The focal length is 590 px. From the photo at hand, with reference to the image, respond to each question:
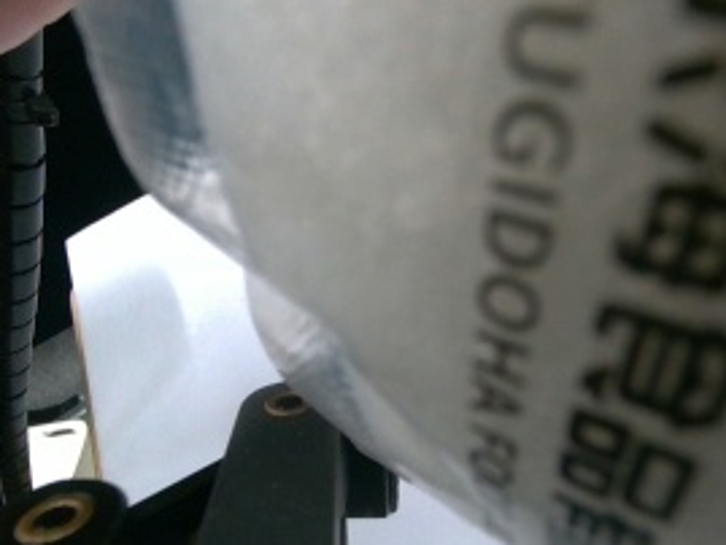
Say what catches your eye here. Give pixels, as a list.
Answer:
- printed film [619, 227]

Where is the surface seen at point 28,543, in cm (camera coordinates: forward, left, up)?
(7.3, 3.9, -3.2)

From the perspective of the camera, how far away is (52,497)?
3.13 inches

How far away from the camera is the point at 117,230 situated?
399 millimetres

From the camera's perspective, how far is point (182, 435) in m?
0.273

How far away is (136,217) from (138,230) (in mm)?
15

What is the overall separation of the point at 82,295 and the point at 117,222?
0.193 feet

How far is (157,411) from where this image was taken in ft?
0.947

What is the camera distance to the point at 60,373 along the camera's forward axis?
1.195 meters

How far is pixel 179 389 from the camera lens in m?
0.293

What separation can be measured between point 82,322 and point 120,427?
8.9 centimetres

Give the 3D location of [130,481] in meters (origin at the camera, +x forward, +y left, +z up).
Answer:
(0.269, 0.101, -0.092)

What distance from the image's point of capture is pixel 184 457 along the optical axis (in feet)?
0.871

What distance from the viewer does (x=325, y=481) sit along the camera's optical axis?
7.8cm

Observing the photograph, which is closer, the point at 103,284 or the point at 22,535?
the point at 22,535
